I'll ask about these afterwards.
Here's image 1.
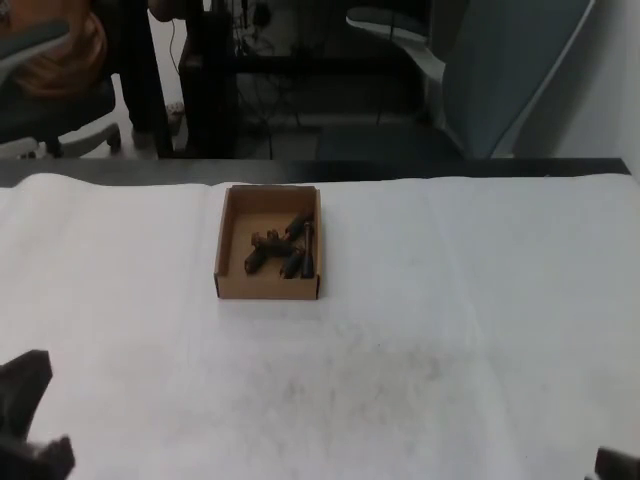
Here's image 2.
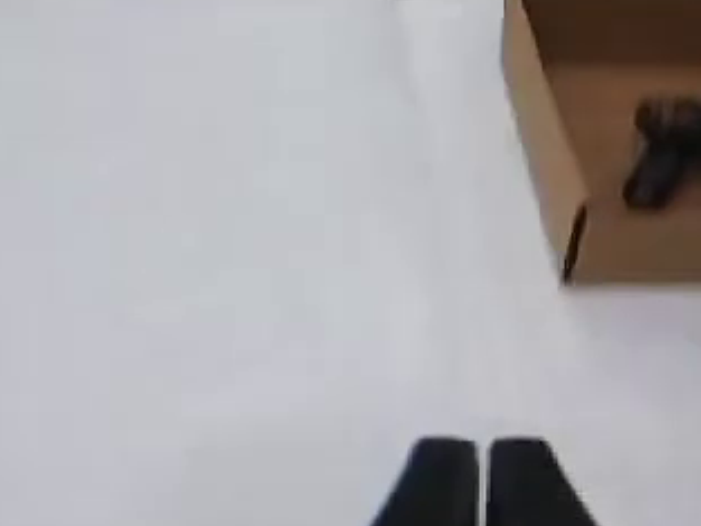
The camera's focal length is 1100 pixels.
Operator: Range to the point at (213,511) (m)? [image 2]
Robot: roughly 0.337 m
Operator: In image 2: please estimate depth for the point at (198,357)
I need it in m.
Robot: roughly 0.380 m
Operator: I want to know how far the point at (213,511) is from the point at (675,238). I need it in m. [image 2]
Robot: roughly 0.184 m
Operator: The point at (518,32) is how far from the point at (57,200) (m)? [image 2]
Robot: roughly 0.205 m
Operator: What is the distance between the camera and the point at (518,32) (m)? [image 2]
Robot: roughly 0.481 m
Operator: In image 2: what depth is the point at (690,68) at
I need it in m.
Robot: roughly 0.517 m
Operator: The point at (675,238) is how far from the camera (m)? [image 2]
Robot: roughly 0.388 m
